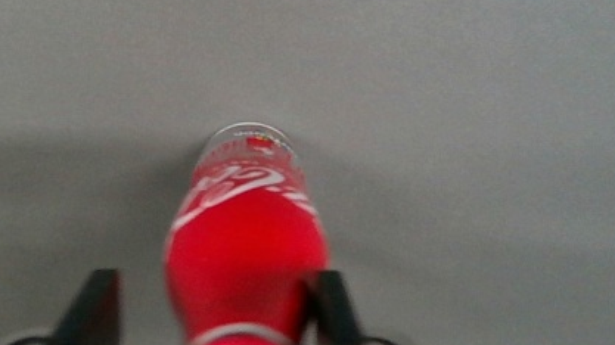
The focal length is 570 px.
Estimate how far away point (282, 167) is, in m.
0.207
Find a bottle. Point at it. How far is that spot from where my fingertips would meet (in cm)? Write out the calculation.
Where the fingertips would meet: at (206, 297), depth ≈ 15.5 cm
Bottle: at (245, 248), depth ≈ 14.8 cm
Ahead = object depth - fingertip depth = 14.8 - 15.5 = -0.7 cm
Right of the fingertips ≈ 1.0 cm
Down from the fingertips ≈ -1.5 cm
Distance = √(ahead² + right² + down²) = √((-0.7)² + 1.0² + (-1.5)²) = 1.9 cm
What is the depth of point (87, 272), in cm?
29.2
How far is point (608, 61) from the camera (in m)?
0.281
